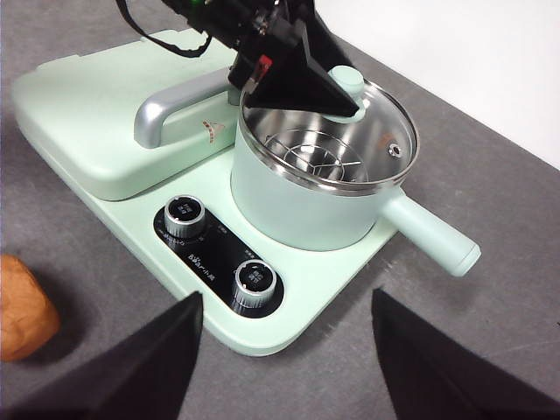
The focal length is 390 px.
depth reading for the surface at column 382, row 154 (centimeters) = 35.5
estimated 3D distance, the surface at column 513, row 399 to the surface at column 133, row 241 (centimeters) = 30.8
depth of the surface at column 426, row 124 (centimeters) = 62.8
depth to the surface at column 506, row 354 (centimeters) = 39.3
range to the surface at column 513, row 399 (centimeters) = 6.8
